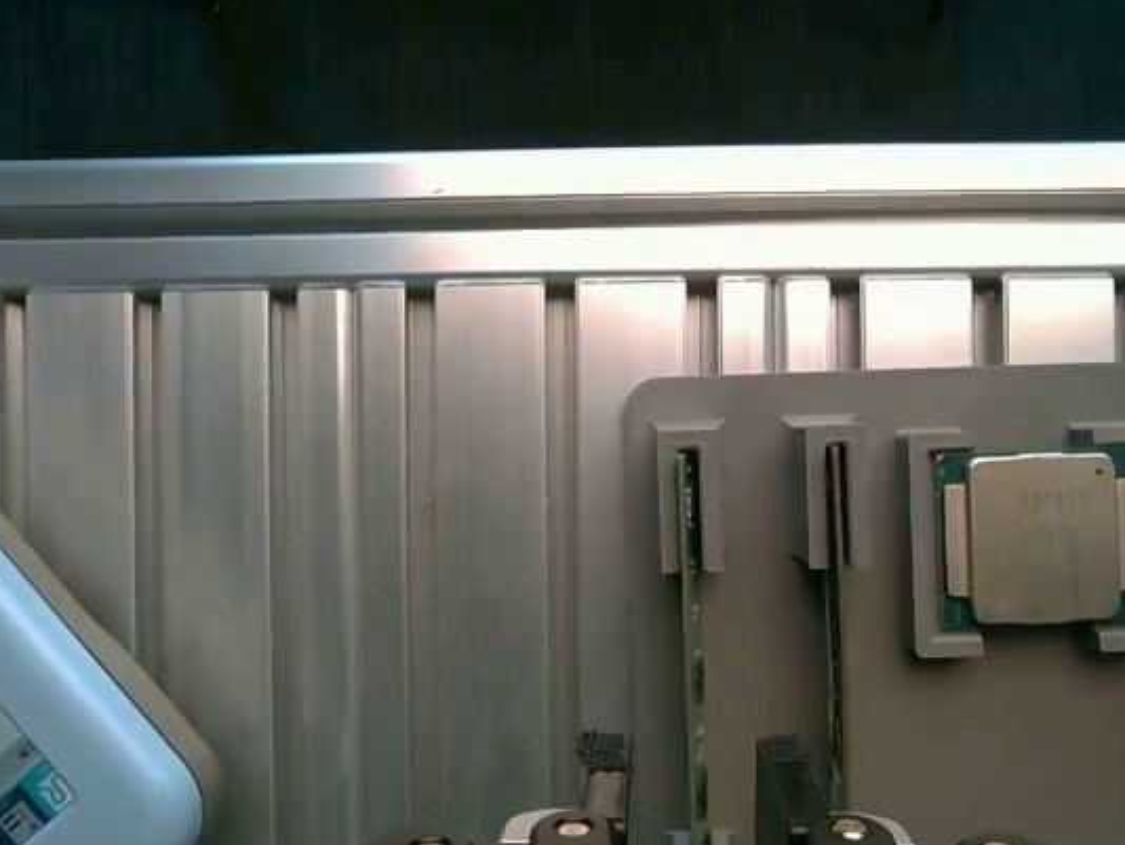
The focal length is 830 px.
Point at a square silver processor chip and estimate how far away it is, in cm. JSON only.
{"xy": [1043, 508], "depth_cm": 20.9}
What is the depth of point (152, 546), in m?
0.239
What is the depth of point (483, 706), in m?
0.235
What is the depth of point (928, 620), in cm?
21.3
